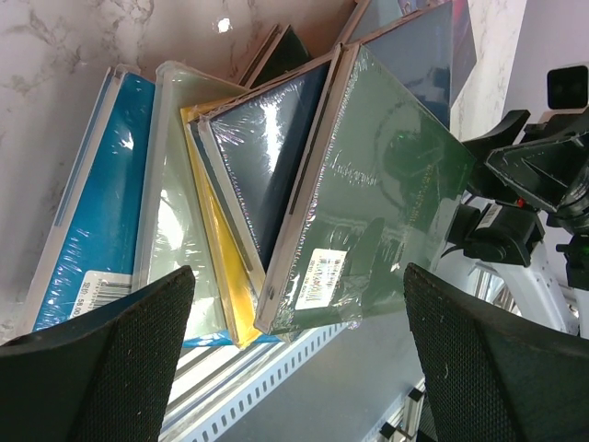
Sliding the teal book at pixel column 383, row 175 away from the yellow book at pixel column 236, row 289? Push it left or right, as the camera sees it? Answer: Right.
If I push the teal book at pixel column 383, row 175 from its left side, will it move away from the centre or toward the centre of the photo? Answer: Away from the centre.
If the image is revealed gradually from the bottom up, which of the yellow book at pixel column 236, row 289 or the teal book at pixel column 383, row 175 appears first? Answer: The yellow book.
